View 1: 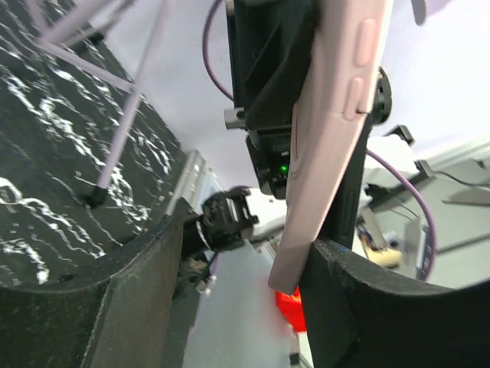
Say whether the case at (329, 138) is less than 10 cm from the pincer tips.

yes

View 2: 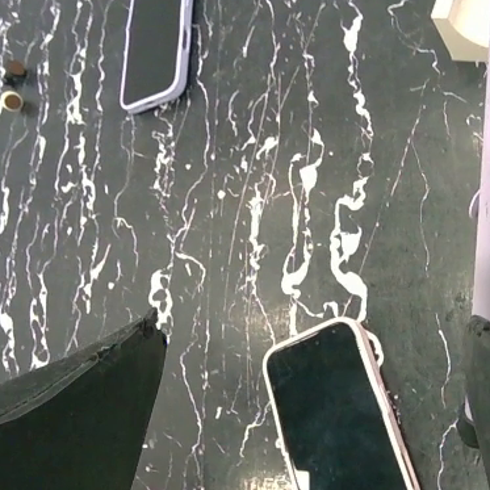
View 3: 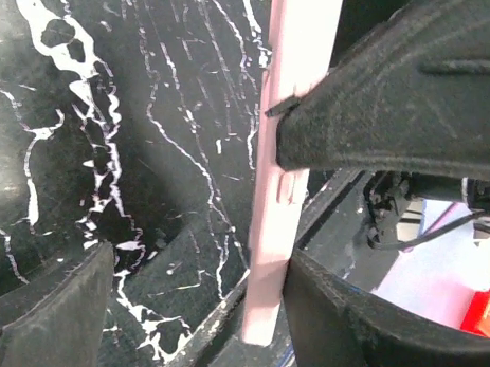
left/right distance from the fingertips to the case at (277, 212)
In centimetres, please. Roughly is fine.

right: 2

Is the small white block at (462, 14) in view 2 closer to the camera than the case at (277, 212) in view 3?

no

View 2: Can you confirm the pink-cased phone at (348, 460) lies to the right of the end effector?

yes

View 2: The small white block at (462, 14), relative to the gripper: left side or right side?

right

